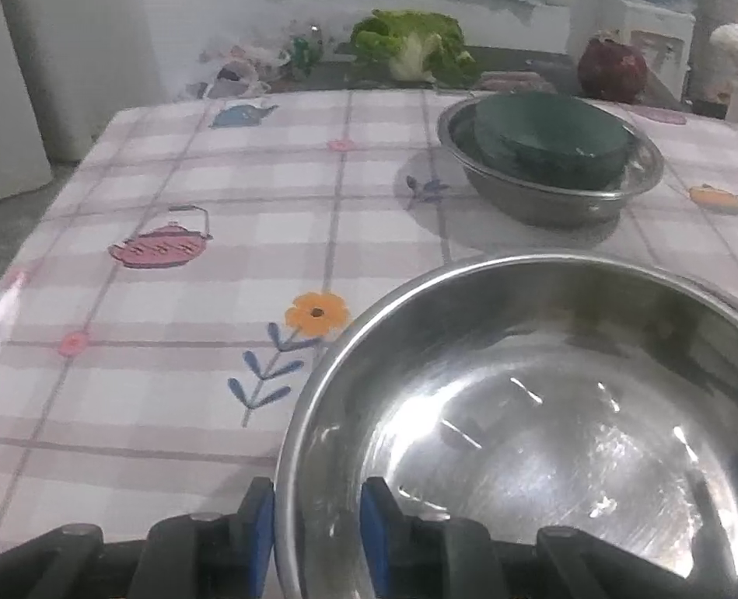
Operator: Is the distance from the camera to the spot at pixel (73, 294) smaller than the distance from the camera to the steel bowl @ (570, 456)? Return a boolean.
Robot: false
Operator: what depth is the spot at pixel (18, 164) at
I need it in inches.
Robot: approx. 55.4in
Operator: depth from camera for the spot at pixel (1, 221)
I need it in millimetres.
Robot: approx. 1359mm
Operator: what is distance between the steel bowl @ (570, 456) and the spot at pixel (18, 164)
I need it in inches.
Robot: approx. 66.1in
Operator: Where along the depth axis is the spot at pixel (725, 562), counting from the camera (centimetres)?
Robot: approx. 15.8cm
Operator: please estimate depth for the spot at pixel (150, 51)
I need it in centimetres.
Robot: approx. 154.5cm
